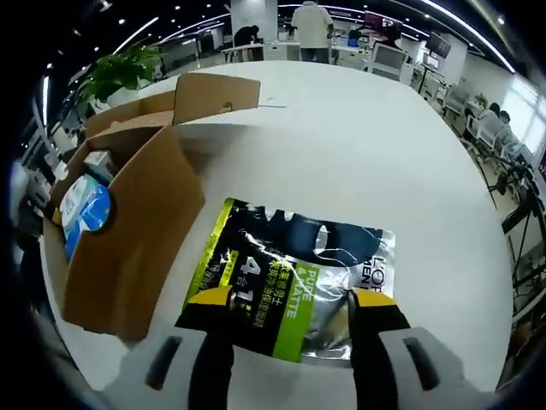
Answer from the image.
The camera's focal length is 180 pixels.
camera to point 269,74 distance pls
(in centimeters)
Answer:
Close to 46.5 cm.
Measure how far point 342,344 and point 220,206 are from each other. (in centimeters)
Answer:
approx 15.9 cm
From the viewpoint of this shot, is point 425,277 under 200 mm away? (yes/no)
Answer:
yes
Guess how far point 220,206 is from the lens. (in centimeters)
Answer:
About 17.1 cm from the camera.
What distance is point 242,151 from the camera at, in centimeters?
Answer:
Somewhere near 21.9 cm.
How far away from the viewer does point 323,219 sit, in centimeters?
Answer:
15.4 cm, roughly.
